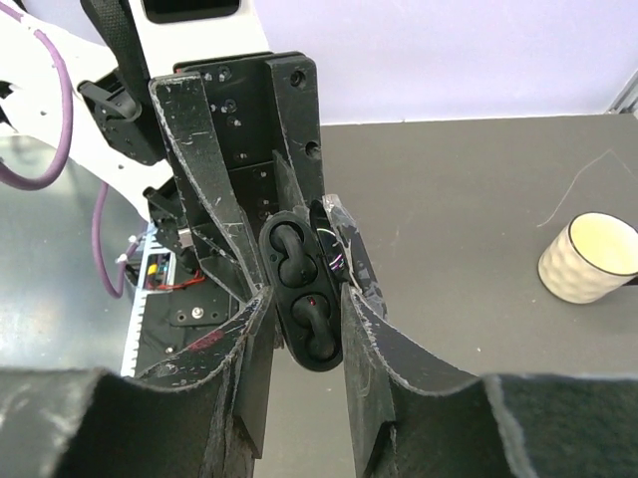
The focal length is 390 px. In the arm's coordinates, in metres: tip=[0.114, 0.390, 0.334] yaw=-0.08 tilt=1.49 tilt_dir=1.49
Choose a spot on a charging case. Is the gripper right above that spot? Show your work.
Charging case: pixel (307, 337)
Going straight down, the gripper lands at: (308, 302)
Error right in the image ≈ 0.000 m
Error up in the image ≈ -0.011 m
Image right, in the arm's axes = (cos(yaw), sin(yaw)) = (cos(-0.08), sin(-0.08)) = (0.997, -0.080)
Image up, in the arm's axes = (-sin(yaw), cos(yaw)) = (0.080, 0.997)
Move = error right · image right + error up · image up = 0.000 · (0.997, -0.080) + (-0.011) · (0.080, 0.997) = (-0.001, -0.011) m
Target = tip + move = (0.114, 0.390) + (-0.001, -0.011) = (0.113, 0.379) m
Distance to move = √((-0.001)² + (-0.011)²) = 0.011 m
Lined up (within 0.02 m)? 0.011 < 0.02, so yes
